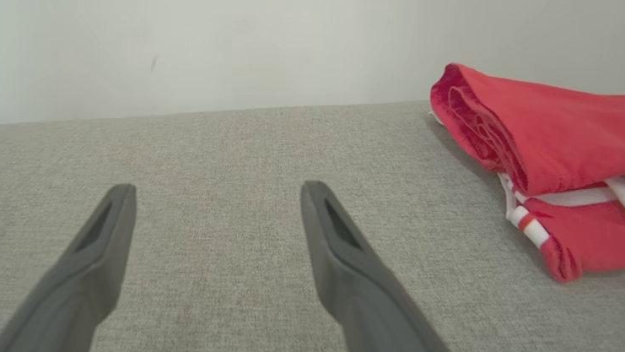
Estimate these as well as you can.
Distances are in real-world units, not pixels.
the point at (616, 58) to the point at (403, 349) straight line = 588 mm
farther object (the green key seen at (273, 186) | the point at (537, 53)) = not found
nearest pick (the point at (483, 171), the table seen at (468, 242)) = the table seen at (468, 242)
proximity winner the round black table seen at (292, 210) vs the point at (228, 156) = not in this picture
